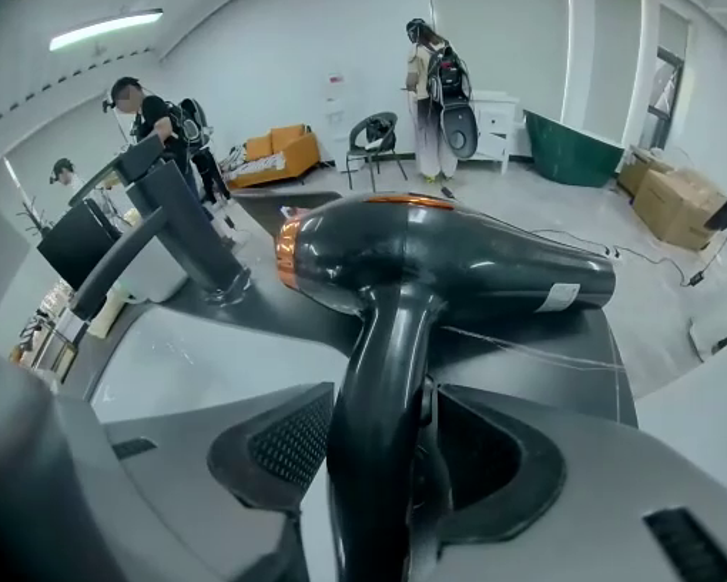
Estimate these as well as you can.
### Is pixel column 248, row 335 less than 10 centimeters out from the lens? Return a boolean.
false

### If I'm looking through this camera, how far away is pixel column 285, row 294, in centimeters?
Maybe 25.2 centimeters.

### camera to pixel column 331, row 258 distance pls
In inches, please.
It's about 4.2 inches away.

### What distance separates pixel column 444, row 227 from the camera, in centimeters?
9.9 centimeters.

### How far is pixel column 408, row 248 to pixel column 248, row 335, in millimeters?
They're about 205 millimeters apart.

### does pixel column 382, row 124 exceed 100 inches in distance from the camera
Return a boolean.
false

